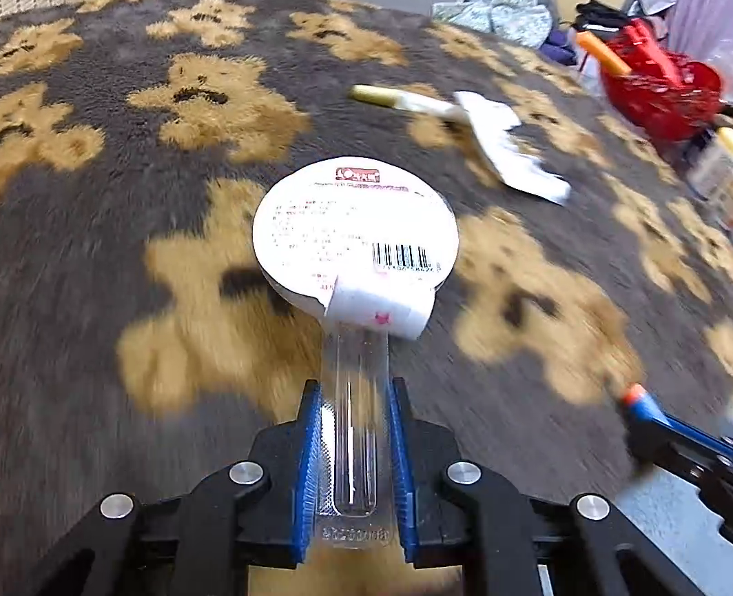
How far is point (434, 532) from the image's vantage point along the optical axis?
0.215 feet

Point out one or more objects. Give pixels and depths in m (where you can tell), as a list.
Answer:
- bear-print blanket (46, 228): 0.151 m
- round white labelled lid (354, 235): 0.141 m
- clear plastic package (353, 435)

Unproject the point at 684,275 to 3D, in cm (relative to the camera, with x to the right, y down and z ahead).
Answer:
(25.4, -1.6, 27.0)

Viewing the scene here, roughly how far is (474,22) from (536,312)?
1.534m

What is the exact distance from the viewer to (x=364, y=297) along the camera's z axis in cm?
12.5

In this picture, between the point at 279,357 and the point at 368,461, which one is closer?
the point at 368,461

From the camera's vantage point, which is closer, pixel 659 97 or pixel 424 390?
pixel 424 390

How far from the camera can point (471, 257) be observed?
8.22 inches

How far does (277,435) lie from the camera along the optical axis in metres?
0.092

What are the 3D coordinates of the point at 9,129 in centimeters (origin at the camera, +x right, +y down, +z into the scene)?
(-22.1, -10.3, 17.8)

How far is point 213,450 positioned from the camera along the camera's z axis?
126 millimetres

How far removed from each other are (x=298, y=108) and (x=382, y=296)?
0.581 ft

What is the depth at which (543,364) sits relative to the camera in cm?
18.2

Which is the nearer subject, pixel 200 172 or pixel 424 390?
pixel 424 390

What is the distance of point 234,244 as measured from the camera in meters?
0.175

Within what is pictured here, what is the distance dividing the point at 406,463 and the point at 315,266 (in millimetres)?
70

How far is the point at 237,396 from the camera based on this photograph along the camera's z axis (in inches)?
5.48

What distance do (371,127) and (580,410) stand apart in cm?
20.2
